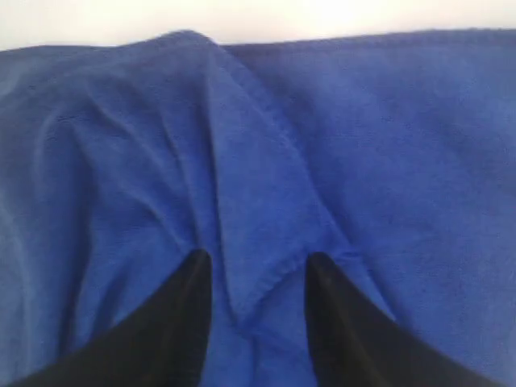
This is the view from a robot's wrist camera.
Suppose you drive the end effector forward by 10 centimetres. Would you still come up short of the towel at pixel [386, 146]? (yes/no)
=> No
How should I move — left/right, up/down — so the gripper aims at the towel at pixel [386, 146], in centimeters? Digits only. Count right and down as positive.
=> (5.6, -2.5)
